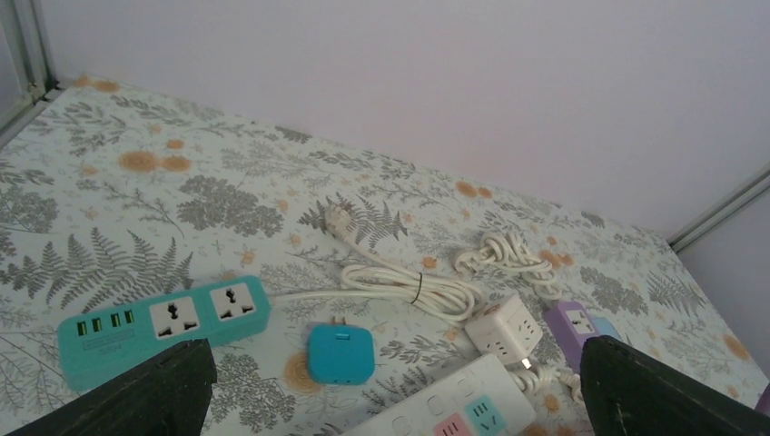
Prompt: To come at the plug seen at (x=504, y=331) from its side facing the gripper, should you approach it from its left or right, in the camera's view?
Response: left

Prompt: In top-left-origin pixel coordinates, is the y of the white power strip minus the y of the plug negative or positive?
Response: positive

